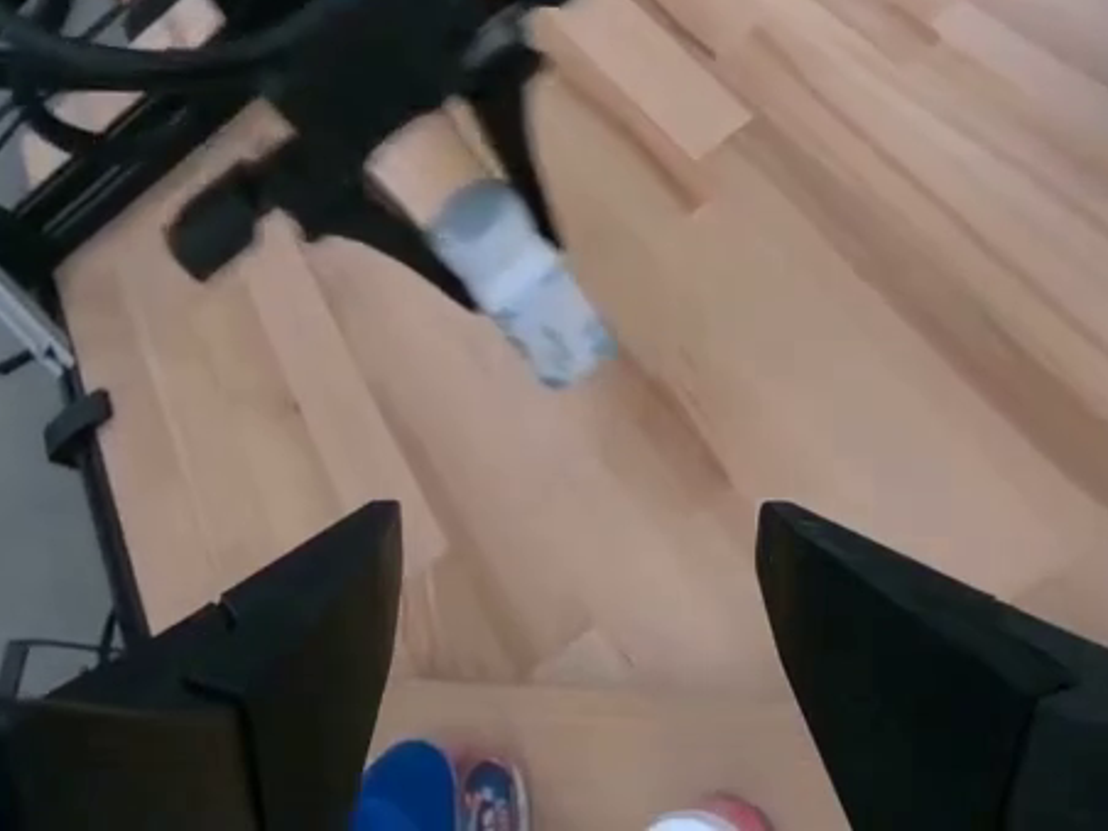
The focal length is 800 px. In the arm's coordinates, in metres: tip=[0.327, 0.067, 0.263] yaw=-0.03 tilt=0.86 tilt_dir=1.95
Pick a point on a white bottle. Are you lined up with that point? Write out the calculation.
White bottle: at (501, 256)
Where the gripper would land, going straight down: (806, 672)
Offset right in the picture ~ -0.074 m
Offset up in the picture ~ 0.138 m
Picture right, in the arm's axes = (cos(yaw), sin(yaw)) = (cos(-0.03), sin(-0.03)) = (1.000, -0.030)
Picture up, in the arm's axes = (-sin(yaw), cos(yaw)) = (0.030, 1.000)
Move = offset right * picture right + offset up * picture up = -0.074 * (1.000, -0.030) + 0.138 * (0.030, 1.000) = (-0.070, 0.140) m
Target = tip + move = (0.327, 0.067) + (-0.070, 0.140) = (0.257, 0.207) m
Length of the move = sqrt((-0.070)**2 + 0.140**2) = 0.157 m
Lined up (within 0.02 m)? 0.157 >= 0.02, so no
